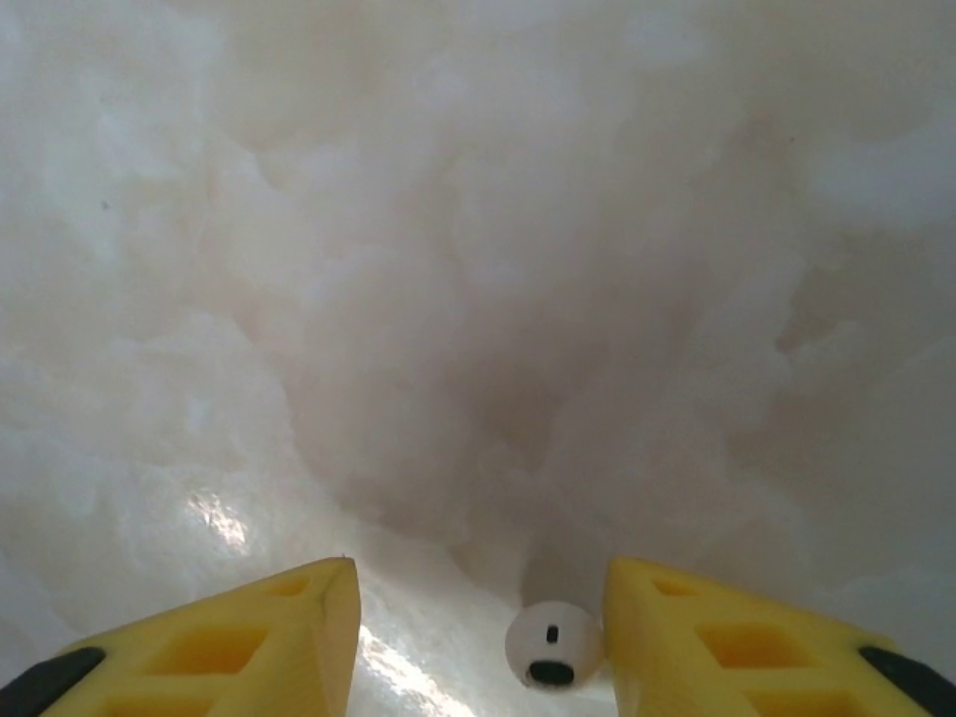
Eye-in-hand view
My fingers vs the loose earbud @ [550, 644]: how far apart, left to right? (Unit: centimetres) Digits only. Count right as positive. +1.0
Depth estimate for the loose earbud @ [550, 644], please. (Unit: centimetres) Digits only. 8.7
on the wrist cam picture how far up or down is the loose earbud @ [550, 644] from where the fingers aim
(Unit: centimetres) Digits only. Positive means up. -0.3
